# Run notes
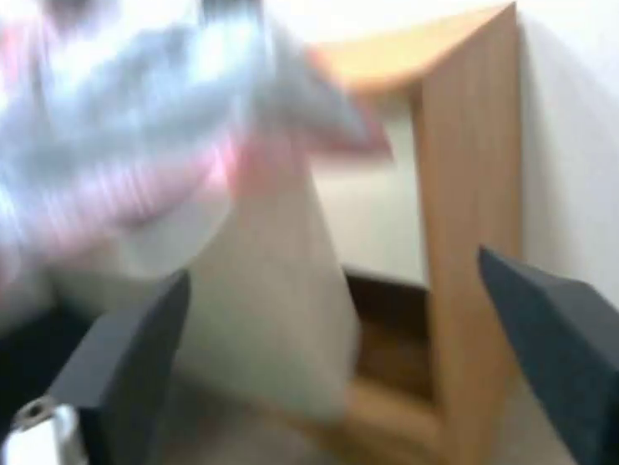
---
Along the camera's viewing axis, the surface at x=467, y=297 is 47.9 cm out.
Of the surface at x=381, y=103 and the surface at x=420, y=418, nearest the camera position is the surface at x=381, y=103.
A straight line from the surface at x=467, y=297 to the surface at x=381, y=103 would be 22.1 cm long.
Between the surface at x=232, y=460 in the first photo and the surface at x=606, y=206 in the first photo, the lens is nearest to the surface at x=606, y=206 in the first photo.
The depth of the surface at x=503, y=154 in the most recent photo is 57.7 cm.
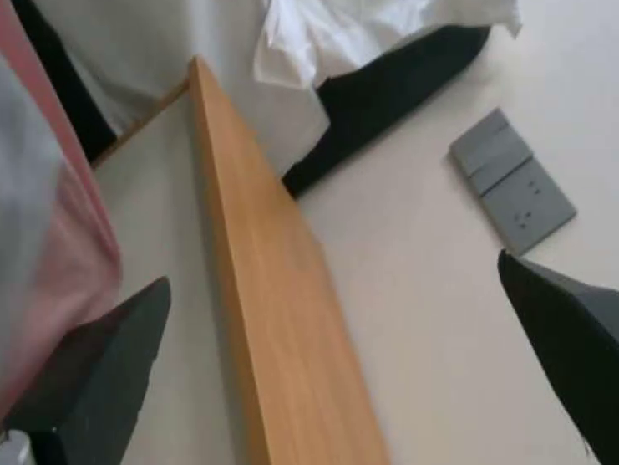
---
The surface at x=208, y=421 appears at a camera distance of 26.6 cm.
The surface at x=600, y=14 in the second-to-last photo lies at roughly 54.4 cm from the camera.
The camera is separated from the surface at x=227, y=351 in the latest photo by 27.6 cm.
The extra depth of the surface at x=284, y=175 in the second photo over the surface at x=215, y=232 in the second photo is 43.1 cm.
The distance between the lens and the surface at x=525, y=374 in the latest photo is 50.1 cm.
